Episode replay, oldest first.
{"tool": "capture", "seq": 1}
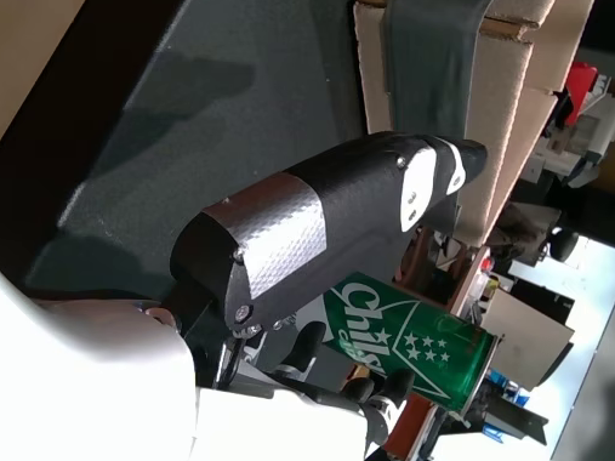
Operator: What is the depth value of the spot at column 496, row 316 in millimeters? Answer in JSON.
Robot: {"result_mm": 1940}
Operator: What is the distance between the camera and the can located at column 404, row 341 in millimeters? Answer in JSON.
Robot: {"result_mm": 266}
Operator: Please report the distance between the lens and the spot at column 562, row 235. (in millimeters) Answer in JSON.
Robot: {"result_mm": 3381}
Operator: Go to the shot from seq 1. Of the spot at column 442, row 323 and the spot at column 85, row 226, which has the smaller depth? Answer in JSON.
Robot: {"result": "spot at column 85, row 226"}
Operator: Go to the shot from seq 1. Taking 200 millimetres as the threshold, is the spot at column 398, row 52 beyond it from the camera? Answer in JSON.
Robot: {"result": true}
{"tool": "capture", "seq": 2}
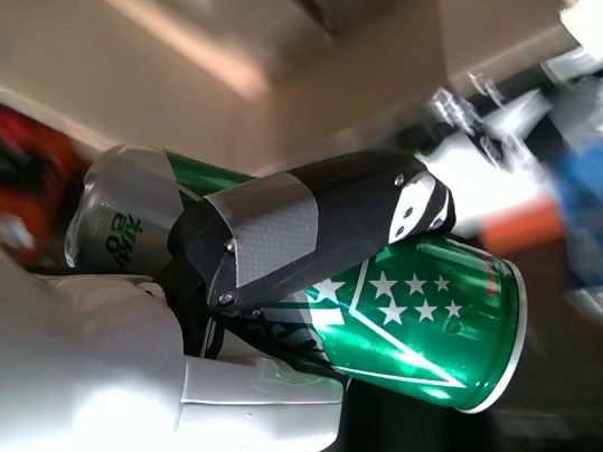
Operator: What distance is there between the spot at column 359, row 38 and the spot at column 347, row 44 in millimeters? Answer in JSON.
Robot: {"result_mm": 8}
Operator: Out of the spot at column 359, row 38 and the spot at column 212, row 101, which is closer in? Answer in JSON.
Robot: {"result": "spot at column 359, row 38"}
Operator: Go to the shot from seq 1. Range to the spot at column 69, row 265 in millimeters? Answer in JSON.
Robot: {"result_mm": 153}
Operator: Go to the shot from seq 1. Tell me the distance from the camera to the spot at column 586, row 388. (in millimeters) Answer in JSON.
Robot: {"result_mm": 4683}
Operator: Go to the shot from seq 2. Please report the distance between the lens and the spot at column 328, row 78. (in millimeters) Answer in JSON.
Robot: {"result_mm": 255}
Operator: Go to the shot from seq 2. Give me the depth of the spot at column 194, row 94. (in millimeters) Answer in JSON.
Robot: {"result_mm": 287}
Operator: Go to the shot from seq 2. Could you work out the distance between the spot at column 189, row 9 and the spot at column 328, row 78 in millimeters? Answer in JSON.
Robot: {"result_mm": 96}
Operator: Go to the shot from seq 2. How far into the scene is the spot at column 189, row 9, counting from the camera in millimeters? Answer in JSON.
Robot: {"result_mm": 262}
